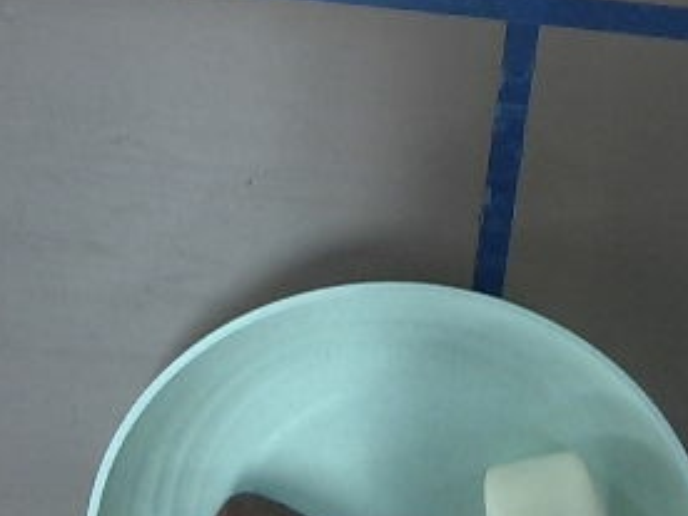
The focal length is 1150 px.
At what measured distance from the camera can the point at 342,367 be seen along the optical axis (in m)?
0.379

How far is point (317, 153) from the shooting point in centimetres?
36.0

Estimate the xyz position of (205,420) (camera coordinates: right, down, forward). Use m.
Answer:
(-0.045, 0.053, 0.386)

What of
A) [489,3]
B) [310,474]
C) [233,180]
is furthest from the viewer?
[310,474]

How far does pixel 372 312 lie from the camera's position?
0.364 m

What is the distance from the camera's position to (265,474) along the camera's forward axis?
1.286 ft

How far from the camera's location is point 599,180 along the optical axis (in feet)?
1.165

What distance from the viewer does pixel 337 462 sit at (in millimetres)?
389

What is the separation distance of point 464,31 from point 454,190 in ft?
0.164

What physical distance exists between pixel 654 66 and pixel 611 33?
0.016m

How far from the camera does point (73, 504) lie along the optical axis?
404 millimetres

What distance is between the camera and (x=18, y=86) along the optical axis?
14.22 inches

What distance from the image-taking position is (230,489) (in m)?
0.395

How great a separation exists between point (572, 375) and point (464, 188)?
6.8 centimetres

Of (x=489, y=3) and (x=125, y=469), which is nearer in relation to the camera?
(x=489, y=3)

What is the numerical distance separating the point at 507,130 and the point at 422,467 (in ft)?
0.382

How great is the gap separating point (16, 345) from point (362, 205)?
124 mm

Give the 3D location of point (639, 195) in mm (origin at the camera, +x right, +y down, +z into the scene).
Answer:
(92, -19, 355)

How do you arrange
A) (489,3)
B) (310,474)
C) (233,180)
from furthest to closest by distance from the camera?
(310,474)
(233,180)
(489,3)

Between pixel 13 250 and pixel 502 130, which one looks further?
pixel 13 250

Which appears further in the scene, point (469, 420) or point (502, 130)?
point (469, 420)

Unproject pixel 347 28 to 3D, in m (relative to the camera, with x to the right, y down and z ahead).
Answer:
(0.001, -0.070, 0.347)

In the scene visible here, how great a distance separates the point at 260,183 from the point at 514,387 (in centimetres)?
10.5
